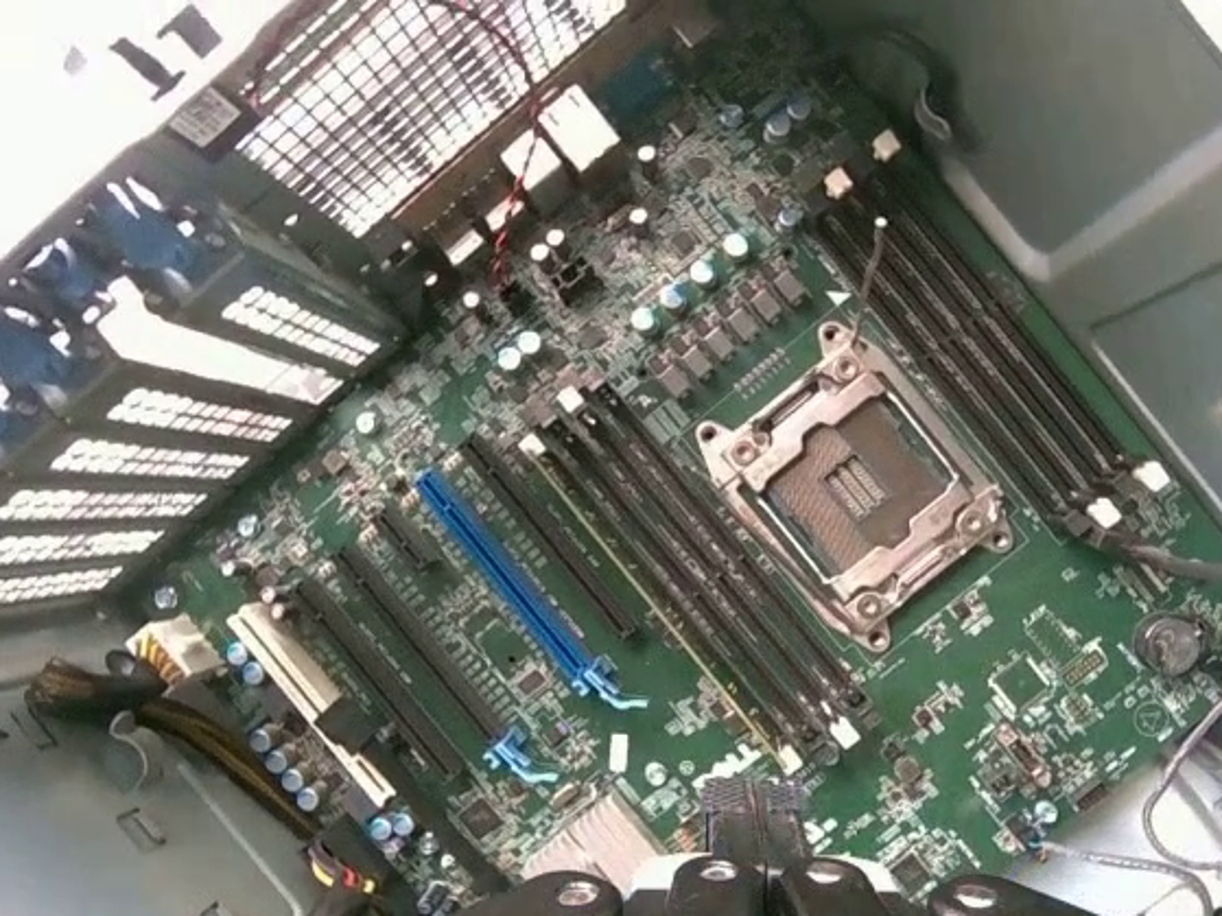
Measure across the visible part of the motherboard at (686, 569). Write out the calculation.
Real size ≈ 31.1 cm
Edges: (358, 822), (1033, 302)
Size in pixels = √((1033 − 358)² + (822 − 302)²) = 852 px
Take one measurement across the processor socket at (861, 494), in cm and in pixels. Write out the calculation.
Real size ≈ 8.4 cm
Edges: (781, 394), (930, 580)
Size in pixels = √((930 − 781)² + (580 − 394)²) = 238 px
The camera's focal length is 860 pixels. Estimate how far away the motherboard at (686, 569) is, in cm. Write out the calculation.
Depth = focal length × real size ÷ size in pixels = 860 × 31.1 ÷ 852 = 31.4 cm
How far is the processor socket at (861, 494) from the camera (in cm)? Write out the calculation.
Depth = focal length × real size ÷ size in pixels = 860 × 8.4 ÷ 238 = 30.4 cm
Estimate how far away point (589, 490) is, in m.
0.312
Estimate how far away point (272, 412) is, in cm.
28.7
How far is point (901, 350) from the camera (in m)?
0.307
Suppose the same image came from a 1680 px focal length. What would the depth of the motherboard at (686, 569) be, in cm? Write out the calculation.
Depth = focal length × real size ÷ size in pixels = 1680 × 31.1 ÷ 852 = 61.3 cm
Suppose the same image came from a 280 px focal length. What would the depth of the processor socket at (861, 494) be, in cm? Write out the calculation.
Depth = focal length × real size ÷ size in pixels = 280 × 8.4 ÷ 238 = 9.9 cm
